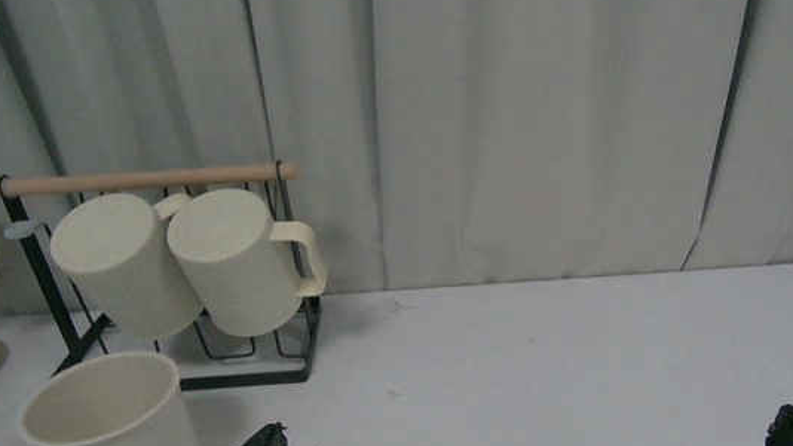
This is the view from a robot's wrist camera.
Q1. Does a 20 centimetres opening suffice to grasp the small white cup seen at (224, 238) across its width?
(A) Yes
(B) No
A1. (A) Yes

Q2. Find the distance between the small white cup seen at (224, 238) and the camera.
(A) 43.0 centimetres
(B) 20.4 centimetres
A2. (A) 43.0 centimetres

